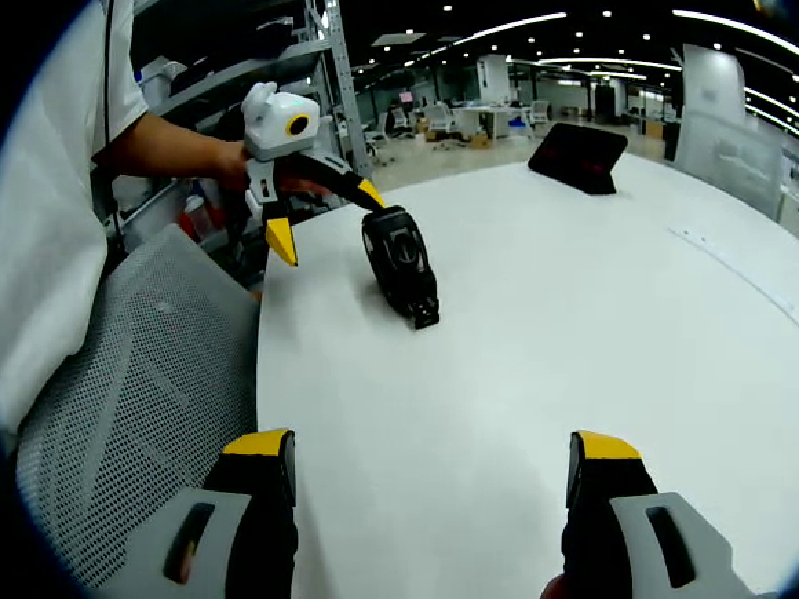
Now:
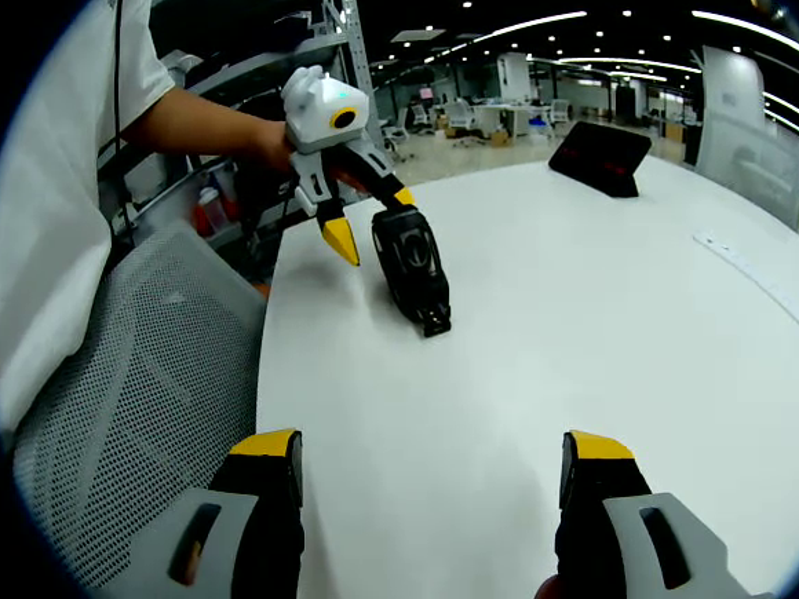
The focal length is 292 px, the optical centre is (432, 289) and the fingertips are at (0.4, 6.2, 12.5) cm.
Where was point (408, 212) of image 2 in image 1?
[396, 213]
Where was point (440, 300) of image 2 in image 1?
[428, 295]
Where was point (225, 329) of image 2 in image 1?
[220, 331]
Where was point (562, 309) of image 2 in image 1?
[545, 301]
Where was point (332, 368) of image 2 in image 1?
[327, 363]
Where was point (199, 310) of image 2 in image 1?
[194, 312]
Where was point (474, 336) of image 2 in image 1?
[462, 332]
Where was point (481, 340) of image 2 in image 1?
[469, 336]
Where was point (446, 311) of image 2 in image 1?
[434, 304]
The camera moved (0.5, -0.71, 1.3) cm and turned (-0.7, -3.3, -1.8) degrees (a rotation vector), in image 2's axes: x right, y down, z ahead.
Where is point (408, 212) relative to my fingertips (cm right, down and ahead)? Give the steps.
In image 1: (396, 213)
Lens distortion: small
Corrected for the turn = (396, 213) rotated by (0.7, 3.3, 1.8) degrees = (415, 209)
Parallax in x = 415 − 408 = 7 px, too small to triangulate
Depth by eye ≈ 23.3 cm
Right of the camera ≈ -1.9 cm
Down from the camera ≈ -6.3 cm
Offset = (right, down, depth) − fingertips = (-1.9, -6.3, 23.3) − (0.4, 6.2, 12.5) = (-2.3, -12.5, 10.8) cm
Would the fingertips close on that exact spot? no
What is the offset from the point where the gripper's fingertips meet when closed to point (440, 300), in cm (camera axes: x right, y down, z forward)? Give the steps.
In image 1: (428, 295)
Lens distortion: small
Corrected for the turn = (428, 295) rotated by (0.7, 3.3, 1.8) degrees = (445, 292)
Parallax in y = 292 − 300 = -8 px, too small to triangulate
Depth by eye ≈ 23.6 cm
Right of the camera = (x − centre x) × depth / focal length = (440 − 432) × 23.6 / 292 = 0.6 cm
Down from the camera = (y − centre y) × depth / focal length = (300 − 289) × 23.6 / 292 = 0.9 cm
Offset = (right, down, depth) − fingertips = (0.6, 0.9, 23.6) − (0.4, 6.2, 12.5) = (0.2, -5.3, 11.1) cm
Would the fingertips close on that exact spot? no
